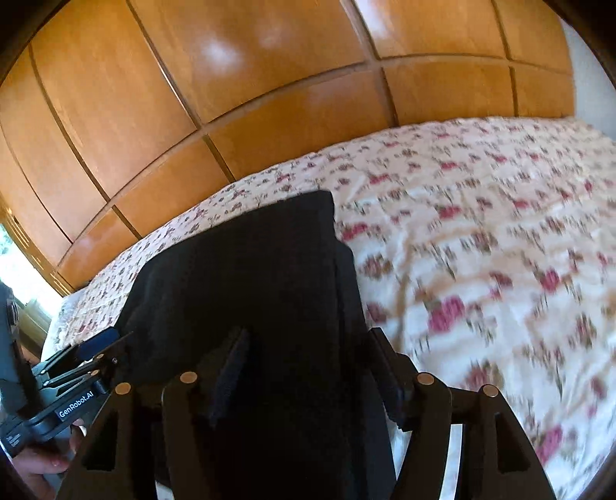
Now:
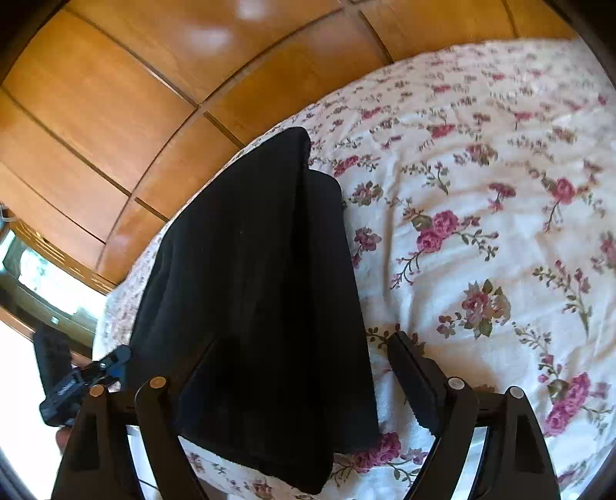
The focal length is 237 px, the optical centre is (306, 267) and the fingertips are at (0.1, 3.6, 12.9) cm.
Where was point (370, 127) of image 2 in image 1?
[379, 195]
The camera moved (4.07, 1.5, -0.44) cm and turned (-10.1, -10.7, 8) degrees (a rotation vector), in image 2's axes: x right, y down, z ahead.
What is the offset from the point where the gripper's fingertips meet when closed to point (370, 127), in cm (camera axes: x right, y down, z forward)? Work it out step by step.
Same point in image 1: (379, 195)
Lens distortion: too large to triangulate
Depth ≈ 21.7 cm
Right of the camera ≈ 7.0 cm
Down from the camera ≈ -15.2 cm
From the fingertips = (right, down, depth) - fingertips = (7.0, -15.2, 21.7) - (0.1, 3.6, 12.9) = (6.9, -18.8, 8.8) cm
Between the fingers? no
